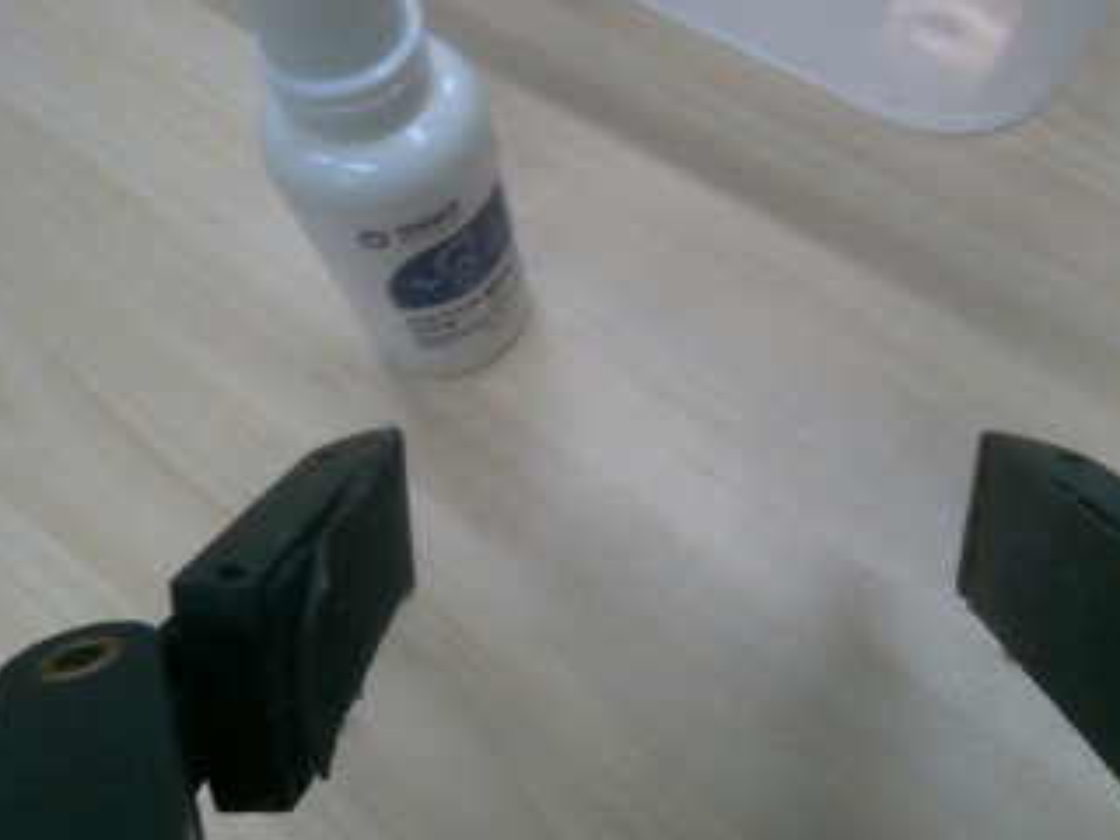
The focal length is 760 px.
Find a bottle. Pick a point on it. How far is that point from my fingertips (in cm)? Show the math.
Where the fingertips would meet: at (675, 464), depth ≈ 11.2 cm
Bottle: at (400, 211), depth ≈ 9.7 cm
Forward = object depth − fingertip depth = 9.7 − 11.2 = -1.5 cm
Right of the fingertips ≈ -3.6 cm
Down from the fingertips ≈ -3.3 cm
Straight-line distance = √(forward² + right² + down²) = √((-1.5)² + (-3.6)² + (-3.3)²) = 5.1 cm
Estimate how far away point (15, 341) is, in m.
0.144
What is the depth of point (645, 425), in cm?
13.4
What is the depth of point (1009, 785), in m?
0.111
